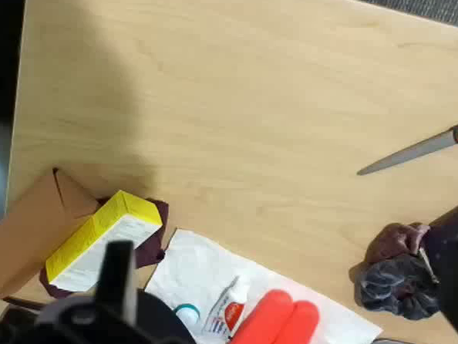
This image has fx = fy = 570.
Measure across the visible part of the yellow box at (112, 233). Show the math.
Physical size ≈ 13.7 cm
Edges: (56, 285), (147, 201)
Size in pixels = √((147 − 56)² + (285 − 201)²) = 124 px
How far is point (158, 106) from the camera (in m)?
0.567
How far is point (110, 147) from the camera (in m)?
0.591
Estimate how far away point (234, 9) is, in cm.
52.0
